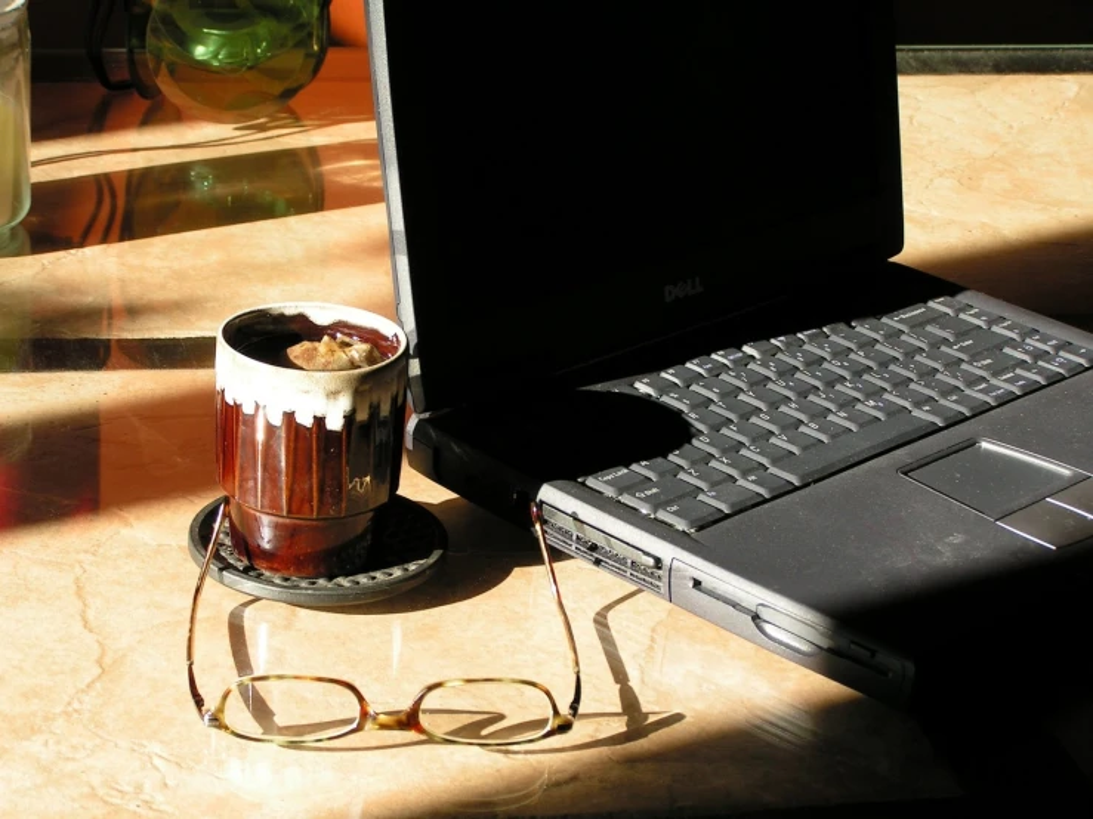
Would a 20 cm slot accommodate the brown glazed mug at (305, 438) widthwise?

Yes.

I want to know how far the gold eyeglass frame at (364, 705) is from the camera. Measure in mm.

804 mm.

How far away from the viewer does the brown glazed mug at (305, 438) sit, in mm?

I'd say 852 mm.

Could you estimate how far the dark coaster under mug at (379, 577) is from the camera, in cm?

I'd say 88.2 cm.

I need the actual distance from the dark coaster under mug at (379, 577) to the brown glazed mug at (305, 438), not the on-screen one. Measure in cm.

I'd say 6.7 cm.

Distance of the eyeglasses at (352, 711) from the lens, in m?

Maybe 0.817 m.

